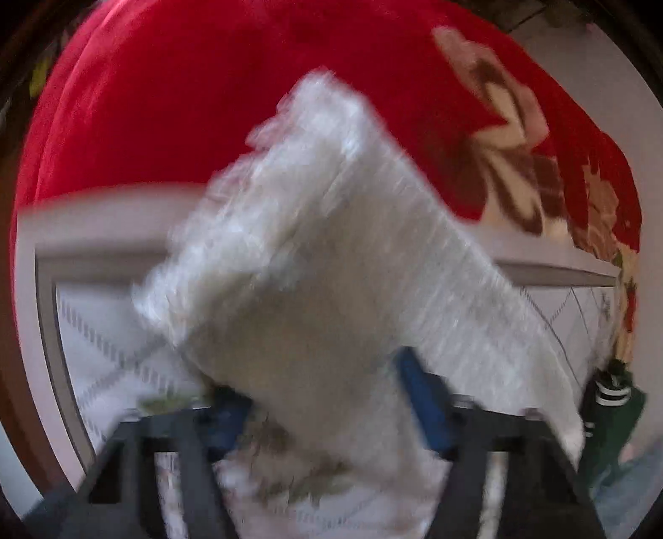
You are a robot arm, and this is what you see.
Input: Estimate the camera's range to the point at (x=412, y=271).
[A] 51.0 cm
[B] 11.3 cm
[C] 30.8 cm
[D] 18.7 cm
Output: B
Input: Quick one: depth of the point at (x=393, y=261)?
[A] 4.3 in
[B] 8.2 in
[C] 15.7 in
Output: A
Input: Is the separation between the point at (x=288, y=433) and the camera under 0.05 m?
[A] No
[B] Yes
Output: A
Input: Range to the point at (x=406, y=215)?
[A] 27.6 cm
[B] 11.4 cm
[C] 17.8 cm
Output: B
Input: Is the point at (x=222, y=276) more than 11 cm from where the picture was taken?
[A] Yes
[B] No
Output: B
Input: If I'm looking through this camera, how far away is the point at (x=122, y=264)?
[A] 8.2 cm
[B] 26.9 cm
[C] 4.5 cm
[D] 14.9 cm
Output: A
